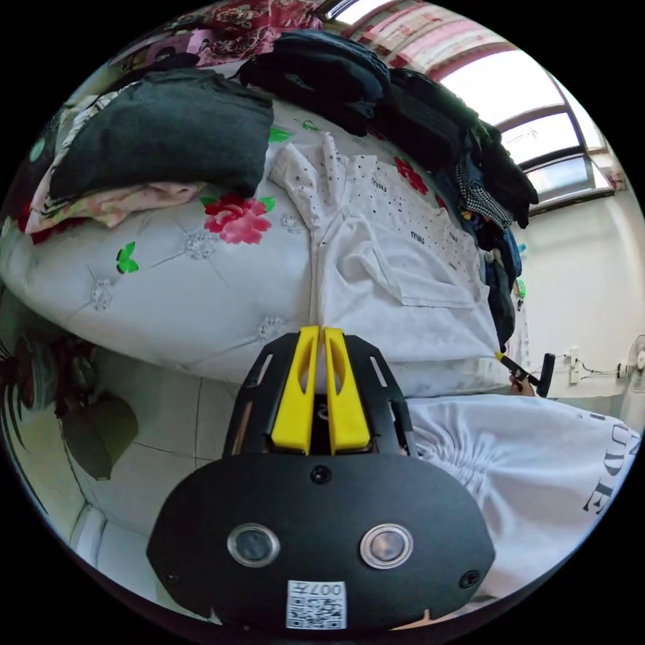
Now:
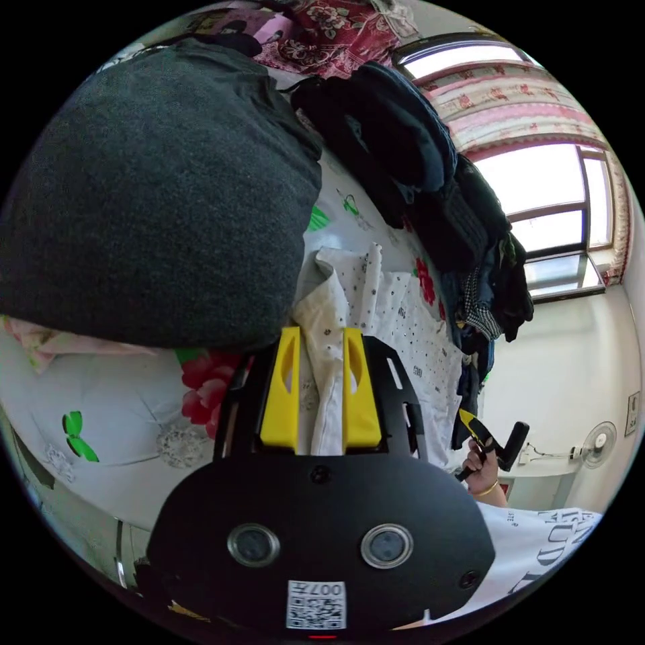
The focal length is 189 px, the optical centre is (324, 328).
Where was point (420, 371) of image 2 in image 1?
[420, 238]
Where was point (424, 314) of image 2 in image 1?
[413, 195]
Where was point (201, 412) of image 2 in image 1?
[215, 227]
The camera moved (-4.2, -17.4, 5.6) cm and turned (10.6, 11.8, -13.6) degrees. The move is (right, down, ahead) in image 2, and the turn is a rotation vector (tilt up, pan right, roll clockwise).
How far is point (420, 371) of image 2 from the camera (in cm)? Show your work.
Same point in image 1: (420, 238)
Lens distortion: too large to triangulate
Estimated depth ≈ 36.1 cm
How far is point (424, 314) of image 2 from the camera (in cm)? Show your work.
Same point in image 1: (413, 195)
Lens distortion: too large to triangulate
Estimated depth ≈ 41.1 cm
